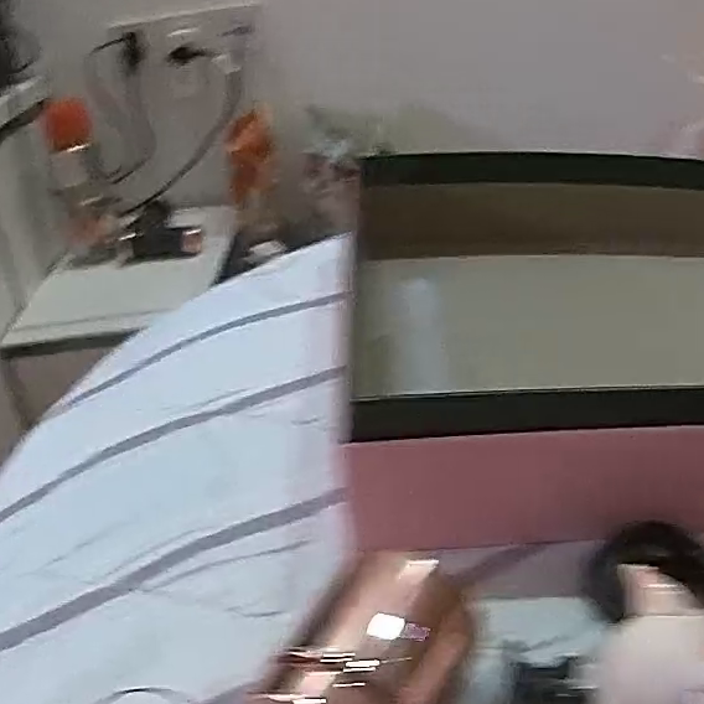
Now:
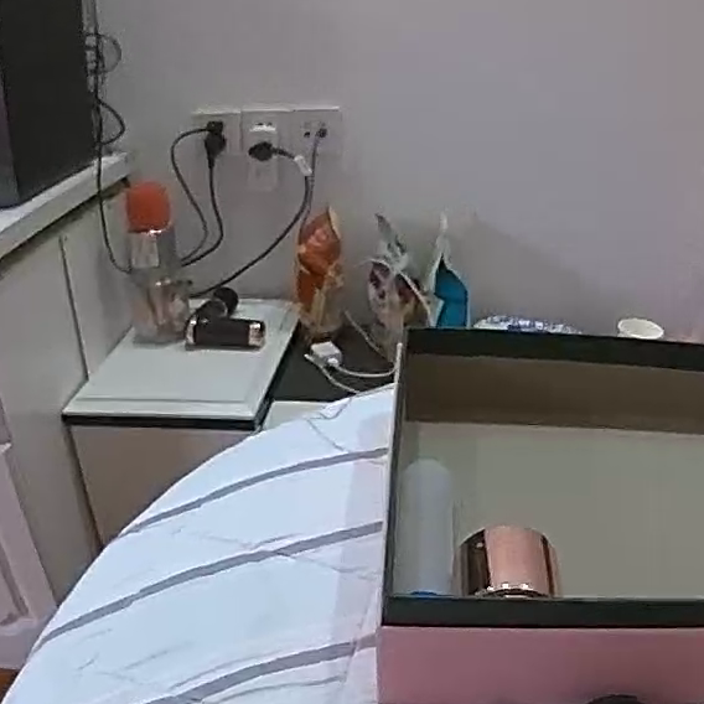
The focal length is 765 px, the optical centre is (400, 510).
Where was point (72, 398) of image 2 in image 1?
[7, 330]
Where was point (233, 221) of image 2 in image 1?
[160, 132]
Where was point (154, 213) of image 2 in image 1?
[75, 129]
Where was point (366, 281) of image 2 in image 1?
[302, 175]
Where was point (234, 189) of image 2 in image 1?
[158, 97]
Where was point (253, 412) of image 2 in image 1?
hidden
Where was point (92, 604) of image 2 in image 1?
[11, 497]
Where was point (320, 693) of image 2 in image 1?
[281, 563]
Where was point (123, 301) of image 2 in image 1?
[52, 227]
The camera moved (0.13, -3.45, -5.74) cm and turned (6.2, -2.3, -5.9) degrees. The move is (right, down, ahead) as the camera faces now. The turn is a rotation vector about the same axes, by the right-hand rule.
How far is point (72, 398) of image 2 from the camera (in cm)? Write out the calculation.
Match in image 1: (7, 330)
Lens distortion: too large to triangulate
Estimated depth ≈ 105.5 cm
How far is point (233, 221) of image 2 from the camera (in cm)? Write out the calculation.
Match in image 1: (160, 132)
Lens distortion: too large to triangulate
Estimated depth ≈ 121.1 cm
